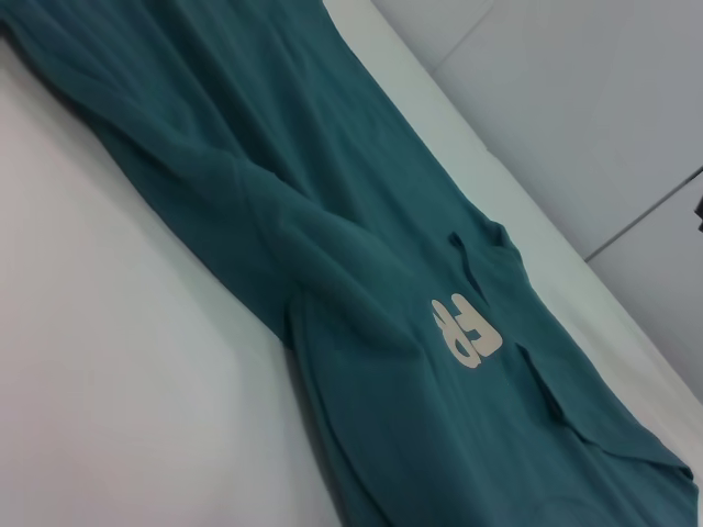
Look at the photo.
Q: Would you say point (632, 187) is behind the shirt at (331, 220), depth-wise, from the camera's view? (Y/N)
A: Y
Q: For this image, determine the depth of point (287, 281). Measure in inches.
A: 11.6
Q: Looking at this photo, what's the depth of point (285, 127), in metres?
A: 0.451
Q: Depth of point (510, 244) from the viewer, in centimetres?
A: 60.5
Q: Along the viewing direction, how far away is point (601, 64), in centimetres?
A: 93.5
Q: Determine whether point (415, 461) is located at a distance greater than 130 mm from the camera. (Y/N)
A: Y
